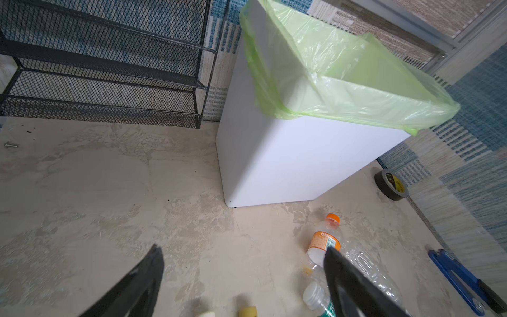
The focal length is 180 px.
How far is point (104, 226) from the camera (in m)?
0.307
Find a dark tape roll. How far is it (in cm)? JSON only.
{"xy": [391, 186], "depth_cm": 61.2}
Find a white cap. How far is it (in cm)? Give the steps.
Pixel: (314, 294)
Edge pixels: (306, 303), (321, 287)
Apparent size = sqrt((321 - 306)**2 + (303 - 287)**2) = 22 px
Actual size ~ 3.9 cm
Distance = focal length * actual size / apparent size = 180 * 3.9 / 22 = 31.9 cm
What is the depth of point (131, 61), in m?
0.390
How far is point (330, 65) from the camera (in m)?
0.399
